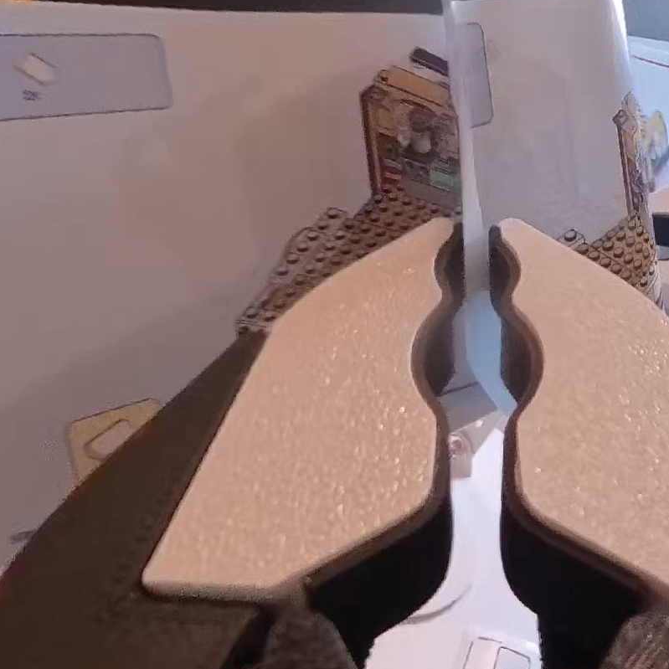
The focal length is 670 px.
### What's the range from the camera to the spot at [146, 476]? Answer in mm. Tell me briefly.
82 mm or so.

### What's the range from the camera to the spot at [604, 529]? Answer in mm. Tell me briefly.
It's about 67 mm away.

### Depth comparison between the spot at [26, 537] and the spot at [265, 442]: which is farther? Tell me briefly.
Farther: the spot at [26, 537]

### How far does the camera sit from the spot at [270, 444]? Answer in mm. Tell me briefly.
83 mm from the camera.

### the depth at the spot at [180, 324]? Answer in mm. Tell me briefly.
I'd estimate 194 mm.

